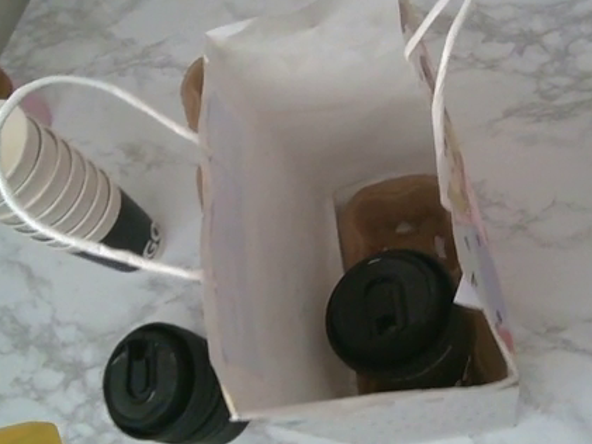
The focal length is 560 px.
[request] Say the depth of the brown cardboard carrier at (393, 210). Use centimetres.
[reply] Approx. 49.2cm.
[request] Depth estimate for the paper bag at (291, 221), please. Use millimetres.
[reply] Approx. 384mm.
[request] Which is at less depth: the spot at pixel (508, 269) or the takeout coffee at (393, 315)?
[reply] The takeout coffee at (393, 315).
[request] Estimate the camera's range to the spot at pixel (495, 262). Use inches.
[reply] Approx. 18.4in.
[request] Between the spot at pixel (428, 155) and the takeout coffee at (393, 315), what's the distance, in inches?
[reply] Approx. 6.6in.
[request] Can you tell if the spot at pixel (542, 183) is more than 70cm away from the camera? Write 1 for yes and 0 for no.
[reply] 0
